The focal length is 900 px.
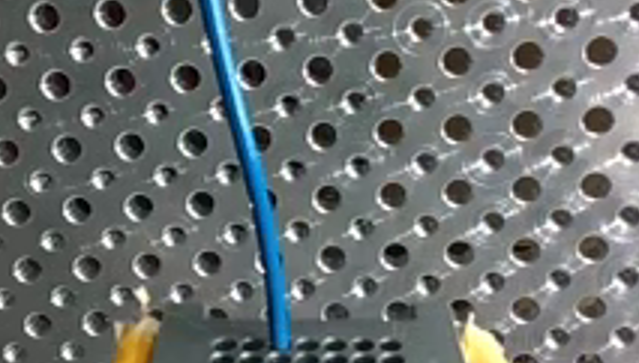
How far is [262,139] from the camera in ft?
0.922

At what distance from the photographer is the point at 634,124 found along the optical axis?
0.880 feet

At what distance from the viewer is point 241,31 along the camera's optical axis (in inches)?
10.49

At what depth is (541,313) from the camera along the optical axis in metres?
0.287

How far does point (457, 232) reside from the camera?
281 millimetres

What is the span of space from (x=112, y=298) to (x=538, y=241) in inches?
5.44

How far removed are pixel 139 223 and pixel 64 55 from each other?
56 mm

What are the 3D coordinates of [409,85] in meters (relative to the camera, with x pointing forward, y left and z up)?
(0.268, -0.026, 0.028)

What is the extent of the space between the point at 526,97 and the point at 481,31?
0.078 feet

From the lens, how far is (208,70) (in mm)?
270

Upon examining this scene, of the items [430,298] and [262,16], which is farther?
[430,298]

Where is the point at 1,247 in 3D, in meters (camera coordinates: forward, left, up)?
(0.295, 0.105, -0.022)

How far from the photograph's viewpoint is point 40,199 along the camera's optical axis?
285mm

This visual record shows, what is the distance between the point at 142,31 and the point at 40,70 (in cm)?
3.4

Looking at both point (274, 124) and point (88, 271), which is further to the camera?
point (88, 271)

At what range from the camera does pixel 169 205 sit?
11.18 inches

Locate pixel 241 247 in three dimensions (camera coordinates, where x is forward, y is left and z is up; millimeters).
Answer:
(286, 25, -21)

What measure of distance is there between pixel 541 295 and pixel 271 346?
189 mm

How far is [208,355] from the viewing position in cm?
11.2

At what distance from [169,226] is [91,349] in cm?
5.3
